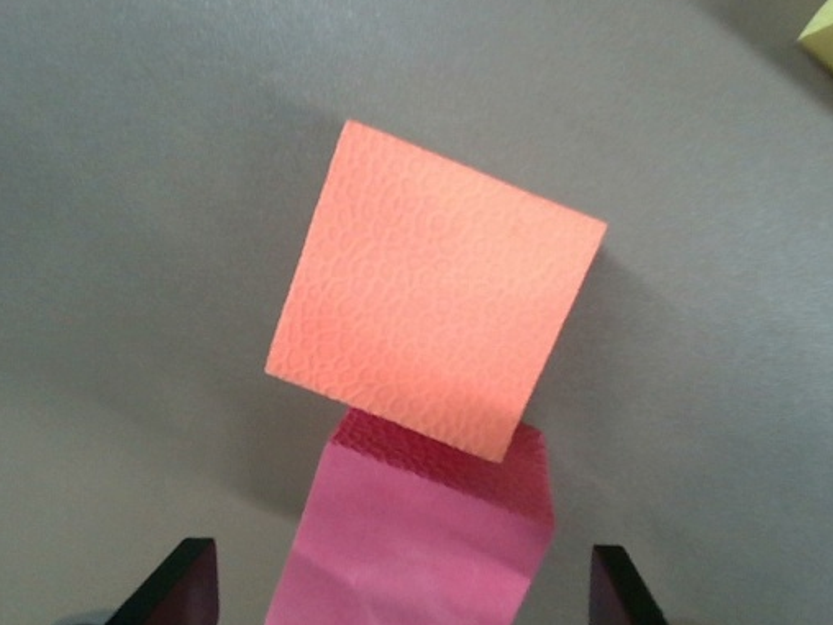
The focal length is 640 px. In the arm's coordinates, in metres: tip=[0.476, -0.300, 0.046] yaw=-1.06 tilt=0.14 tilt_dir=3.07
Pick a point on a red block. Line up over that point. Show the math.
Red block: at (415, 586)
Where the gripper would land: (404, 576)
Error right in the image ≈ 0.004 m
Error up in the image ≈ 0.000 m
Image right, in the arm's axes = (cos(yaw), sin(yaw)) = (cos(-1.06), sin(-1.06)) = (0.489, -0.872)
Image up, in the arm's axes = (-sin(yaw), cos(yaw)) = (0.872, 0.489)
Move = error right × image right + error up × image up = 0.004 × (0.489, -0.872) + 0.000 × (0.872, 0.489) = (0.002, -0.003) m
Target = tip + move = (0.476, -0.300) + (0.002, -0.003) = (0.478, -0.303) m
Length of the move = √(0.002² + (-0.003)²) = 0.004 m
Lined up before moving (within 0.02 m)? 0.004 < 0.02, so yes
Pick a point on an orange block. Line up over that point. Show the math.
Orange block: at (432, 314)
Where the gripper would land: (404, 576)
Error right in the image ≈ 0.010 m
Error up in the image ≈ 0.070 m
Image right, in the arm's axes = (cos(yaw), sin(yaw)) = (cos(-1.06), sin(-1.06)) = (0.489, -0.872)
Image up, in the arm's axes = (-sin(yaw), cos(yaw)) = (0.872, 0.489)
Move = error right × image right + error up × image up = 0.010 × (0.489, -0.872) + 0.070 × (0.872, 0.489) = (0.066, 0.026) m
Target = tip + move = (0.476, -0.300) + (0.066, 0.026) = (0.542, -0.274) m
Length of the move = √(0.066² + 0.026²) = 0.071 m
Lined up before moving (within 0.02 m)? 0.071 ≥ 0.02, so no
